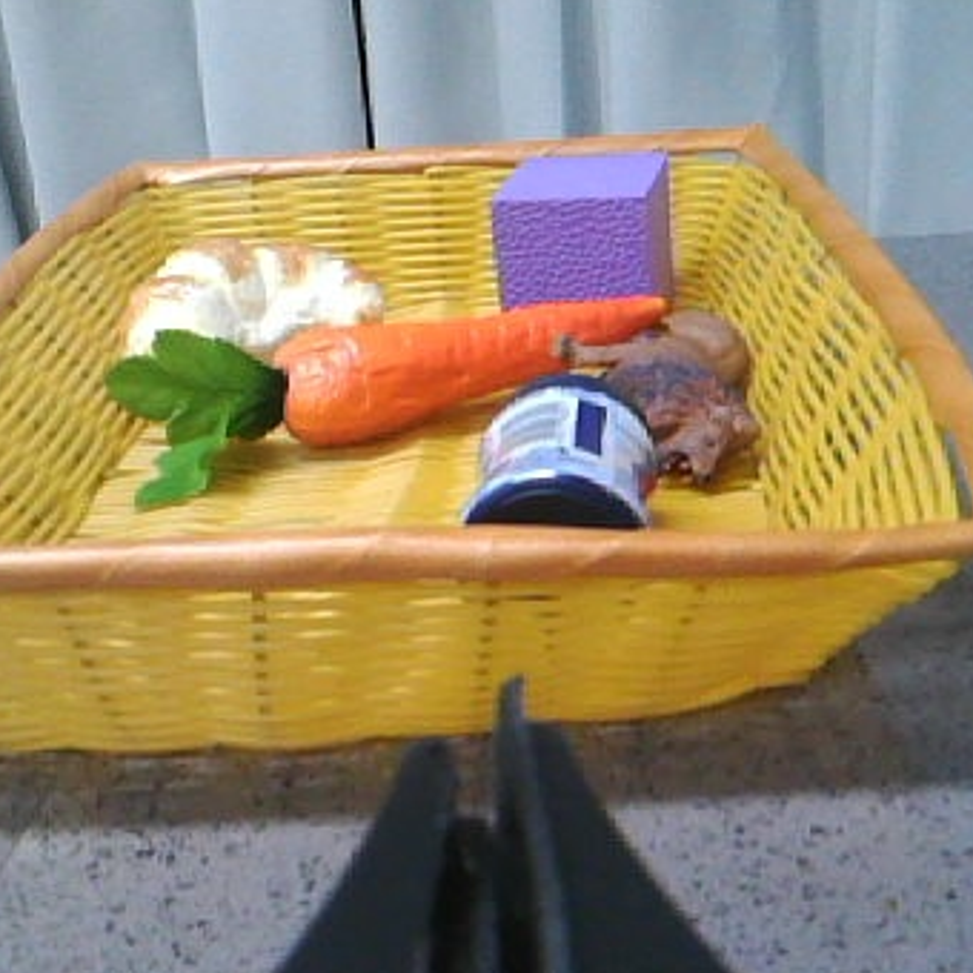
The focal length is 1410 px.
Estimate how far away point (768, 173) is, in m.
0.54
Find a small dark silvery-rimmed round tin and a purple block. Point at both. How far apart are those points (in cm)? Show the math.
Small dark silvery-rimmed round tin: at (568, 453), depth ≈ 33.1 cm
Purple block: at (579, 218), depth ≈ 51.6 cm
Gap across the image ≈ 8.8 cm
Depth gap = 51.6 − 33.1 = 18.5 cm
Total distance = √(gap across the image² + depth gap²) = √(8.8² + 18.5²) = 20.5 cm
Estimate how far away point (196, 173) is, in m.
0.60
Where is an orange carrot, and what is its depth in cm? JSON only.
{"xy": [370, 382], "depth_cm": 46.6}
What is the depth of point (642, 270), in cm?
51.9
